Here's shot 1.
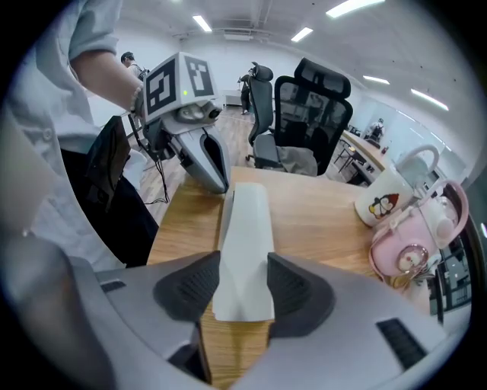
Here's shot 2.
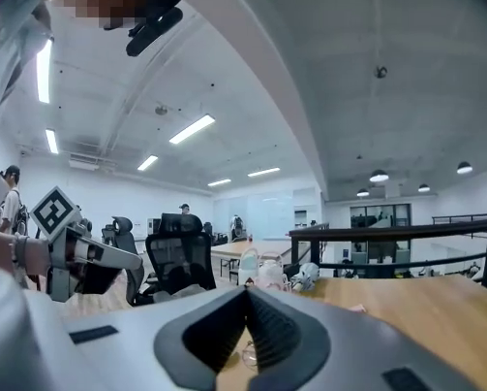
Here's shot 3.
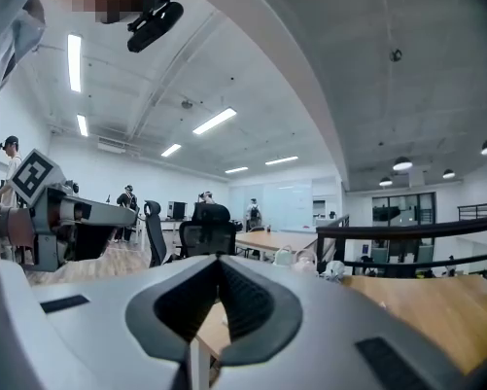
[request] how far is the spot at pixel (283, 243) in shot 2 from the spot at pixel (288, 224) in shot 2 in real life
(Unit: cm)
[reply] 355.4 centimetres.
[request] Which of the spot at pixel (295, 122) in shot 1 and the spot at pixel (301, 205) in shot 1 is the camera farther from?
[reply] The spot at pixel (295, 122) in shot 1.
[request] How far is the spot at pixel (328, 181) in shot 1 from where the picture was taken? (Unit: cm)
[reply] 26.6 centimetres.
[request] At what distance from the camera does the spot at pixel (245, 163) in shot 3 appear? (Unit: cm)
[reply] 651.2 centimetres.
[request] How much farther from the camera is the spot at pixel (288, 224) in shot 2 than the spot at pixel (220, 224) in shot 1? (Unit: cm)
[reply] 514.4 centimetres.
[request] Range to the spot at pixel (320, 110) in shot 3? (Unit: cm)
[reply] 138.6 centimetres.
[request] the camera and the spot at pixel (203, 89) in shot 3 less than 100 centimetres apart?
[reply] No.
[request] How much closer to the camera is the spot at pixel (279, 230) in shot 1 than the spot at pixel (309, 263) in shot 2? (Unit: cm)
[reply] 52.9 centimetres.
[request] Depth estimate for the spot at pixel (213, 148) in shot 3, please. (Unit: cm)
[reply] 544.3 centimetres.
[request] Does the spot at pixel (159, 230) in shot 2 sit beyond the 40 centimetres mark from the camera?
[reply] Yes.
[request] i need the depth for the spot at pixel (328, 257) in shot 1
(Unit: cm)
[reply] 14.2 centimetres.
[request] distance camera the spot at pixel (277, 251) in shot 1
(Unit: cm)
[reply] 14.5 centimetres.
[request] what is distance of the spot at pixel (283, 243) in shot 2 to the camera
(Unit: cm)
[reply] 196.4 centimetres.
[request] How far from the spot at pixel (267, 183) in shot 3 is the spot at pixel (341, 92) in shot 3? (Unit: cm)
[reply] 421.3 centimetres.
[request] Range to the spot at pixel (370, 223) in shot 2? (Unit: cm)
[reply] 482.8 centimetres.
